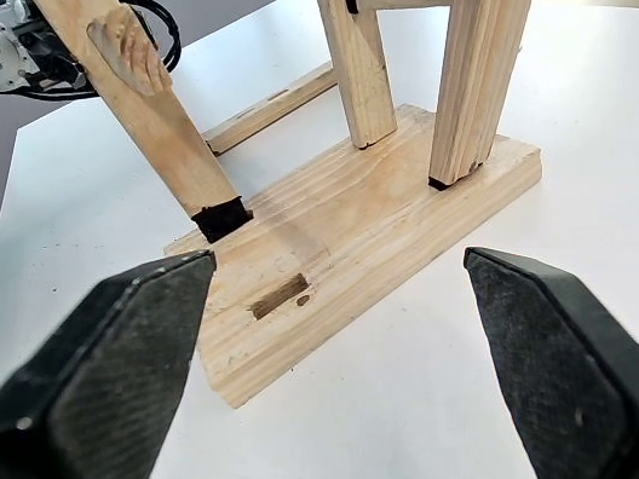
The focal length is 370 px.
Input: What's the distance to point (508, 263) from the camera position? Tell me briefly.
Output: The estimated depth of point (508, 263) from the camera is 80 mm.
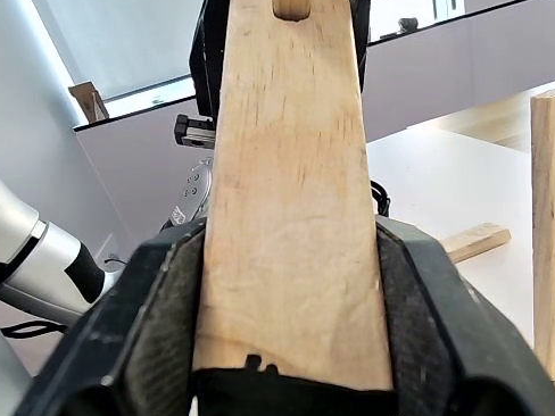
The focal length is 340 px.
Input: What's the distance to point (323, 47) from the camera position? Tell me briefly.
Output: The estimated depth of point (323, 47) from the camera is 108 mm.
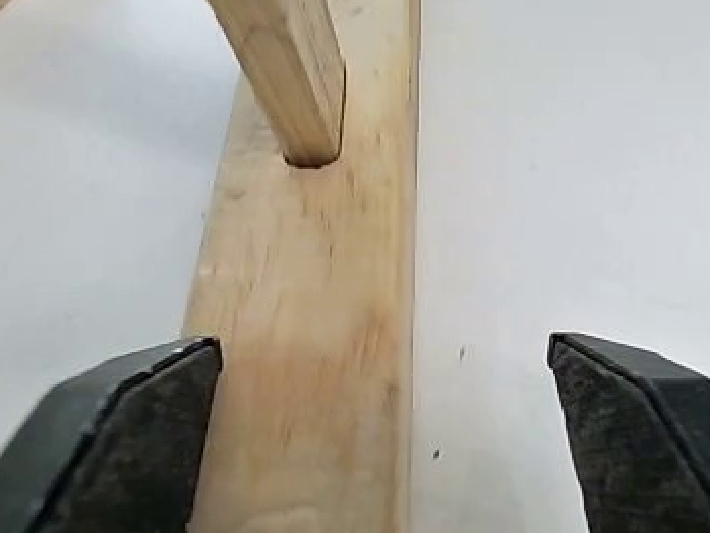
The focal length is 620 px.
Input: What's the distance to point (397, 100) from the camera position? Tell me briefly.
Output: The estimated depth of point (397, 100) from the camera is 125 mm.
